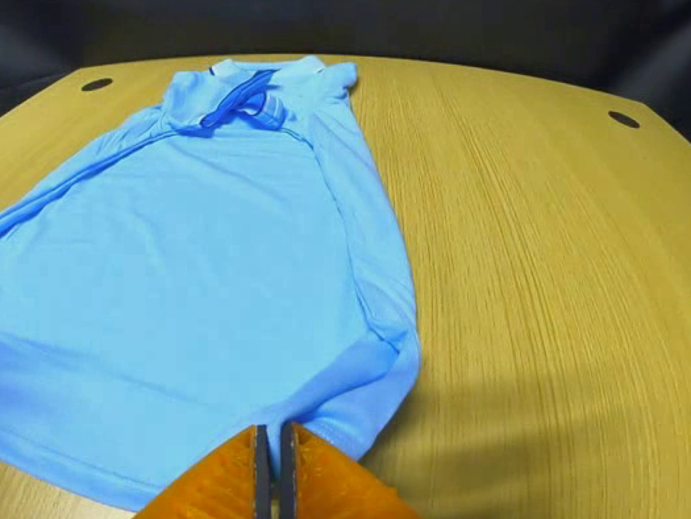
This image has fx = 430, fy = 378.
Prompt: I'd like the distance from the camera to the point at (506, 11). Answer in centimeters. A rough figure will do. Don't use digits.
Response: fifty-five centimetres

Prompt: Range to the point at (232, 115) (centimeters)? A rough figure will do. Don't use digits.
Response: thirty-nine centimetres

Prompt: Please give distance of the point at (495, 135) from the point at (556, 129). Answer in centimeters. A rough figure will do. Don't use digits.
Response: ten centimetres

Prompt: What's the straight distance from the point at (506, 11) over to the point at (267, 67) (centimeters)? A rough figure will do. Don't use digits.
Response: forty-one centimetres

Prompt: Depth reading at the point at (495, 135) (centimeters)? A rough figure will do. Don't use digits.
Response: forty-one centimetres

